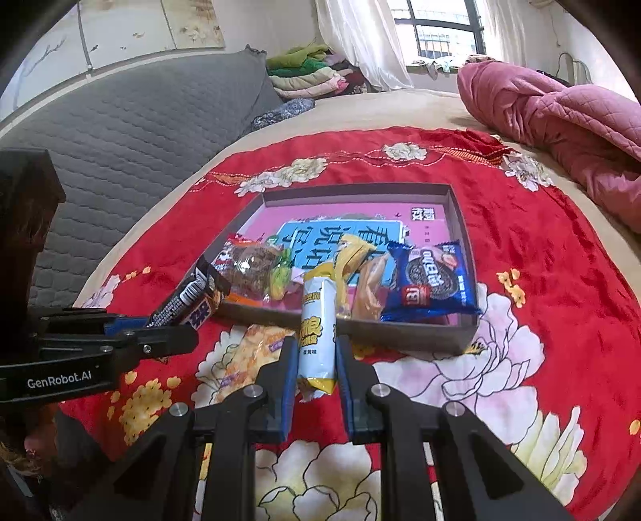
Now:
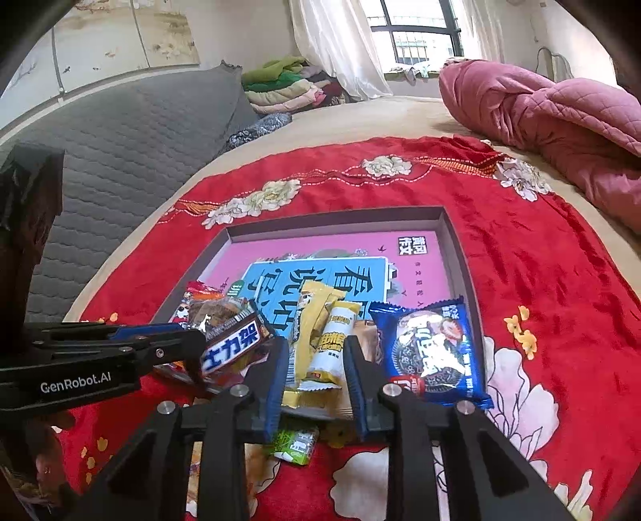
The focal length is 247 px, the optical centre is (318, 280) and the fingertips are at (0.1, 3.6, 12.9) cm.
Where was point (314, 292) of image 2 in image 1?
[349, 241]
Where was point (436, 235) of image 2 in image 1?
[443, 208]
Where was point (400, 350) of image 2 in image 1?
[411, 269]
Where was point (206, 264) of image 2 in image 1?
[243, 223]
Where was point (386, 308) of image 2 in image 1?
[401, 246]
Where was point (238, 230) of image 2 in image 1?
[272, 197]
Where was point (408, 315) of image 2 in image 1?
[417, 247]
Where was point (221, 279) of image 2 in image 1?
[258, 234]
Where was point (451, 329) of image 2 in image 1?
[449, 259]
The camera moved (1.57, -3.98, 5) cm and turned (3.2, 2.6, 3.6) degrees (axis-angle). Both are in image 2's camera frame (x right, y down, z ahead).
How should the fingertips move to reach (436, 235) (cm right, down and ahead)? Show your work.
In image 1: (443, 208)
Lens distortion: too large to triangulate
Depth ~ 25.0 cm
Right of the camera ~ 13.3 cm
Down from the camera ~ -5.0 cm
Offset = (right, down, depth) - fingertips = (13.3, -5.0, 25.0) - (0.1, 3.6, 12.9) = (13.2, -8.6, 12.1) cm
Between the fingers? no
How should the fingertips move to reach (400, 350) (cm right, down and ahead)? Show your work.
In image 1: (411, 269)
Lens distortion: too large to triangulate
Depth ~ 12.2 cm
Right of the camera ~ 4.4 cm
Down from the camera ~ 3.7 cm
Offset = (right, down, depth) - fingertips = (4.4, 3.7, 12.2) - (0.1, 3.6, 12.9) = (4.3, 0.1, -0.7) cm
Between the fingers? maybe
